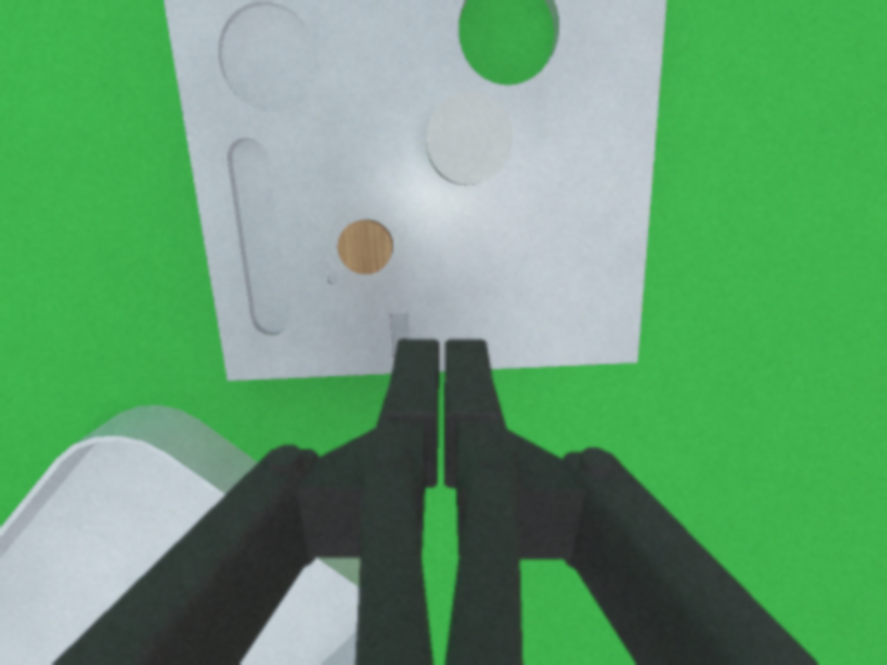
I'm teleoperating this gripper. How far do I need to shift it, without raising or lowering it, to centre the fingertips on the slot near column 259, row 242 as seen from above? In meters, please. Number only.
0.083
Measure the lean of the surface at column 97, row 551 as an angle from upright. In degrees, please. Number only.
90
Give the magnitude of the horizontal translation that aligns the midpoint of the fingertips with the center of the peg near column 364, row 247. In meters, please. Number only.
0.036
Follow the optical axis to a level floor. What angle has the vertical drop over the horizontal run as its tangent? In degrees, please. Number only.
74
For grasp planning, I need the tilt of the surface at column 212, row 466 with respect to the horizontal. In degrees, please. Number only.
90
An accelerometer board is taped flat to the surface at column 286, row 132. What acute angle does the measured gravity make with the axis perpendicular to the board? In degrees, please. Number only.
0
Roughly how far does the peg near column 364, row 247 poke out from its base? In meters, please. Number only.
0.013
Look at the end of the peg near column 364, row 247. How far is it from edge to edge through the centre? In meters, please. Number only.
0.024
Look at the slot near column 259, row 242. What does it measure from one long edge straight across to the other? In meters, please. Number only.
0.018
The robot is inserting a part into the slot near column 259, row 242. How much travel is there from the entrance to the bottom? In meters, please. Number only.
0.006
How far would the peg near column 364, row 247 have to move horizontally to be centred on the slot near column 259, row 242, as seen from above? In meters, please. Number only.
0.050
